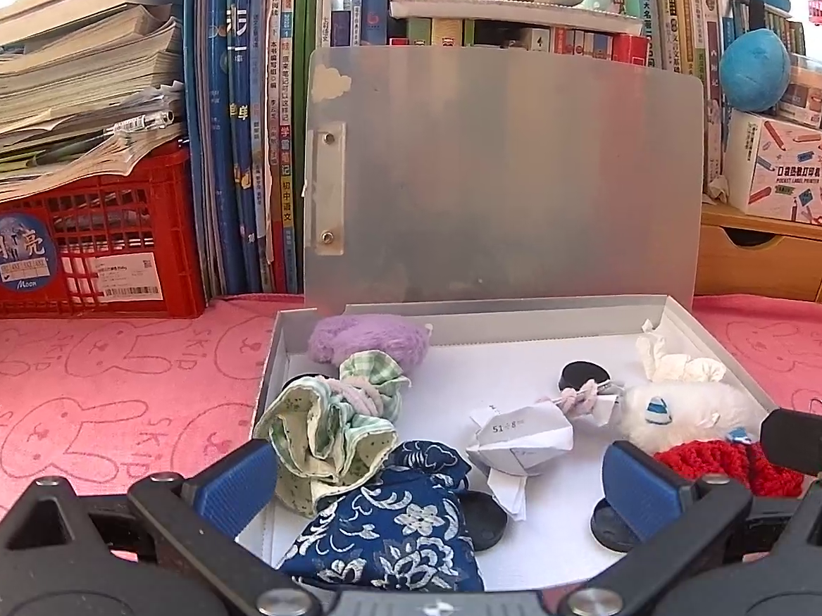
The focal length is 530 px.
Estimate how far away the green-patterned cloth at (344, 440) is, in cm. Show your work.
Physical size ≈ 5.4 cm
Endpoints: (305, 377), (368, 478)
Apparent size = √((368 − 305)² + (478 − 377)²) = 119 px
Depth = focal length × physical size ÷ apparent size = 530 × 5.4 ÷ 119 = 24.1 cm
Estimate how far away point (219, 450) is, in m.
0.28
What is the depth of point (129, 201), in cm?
35.8
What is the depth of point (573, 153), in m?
0.39
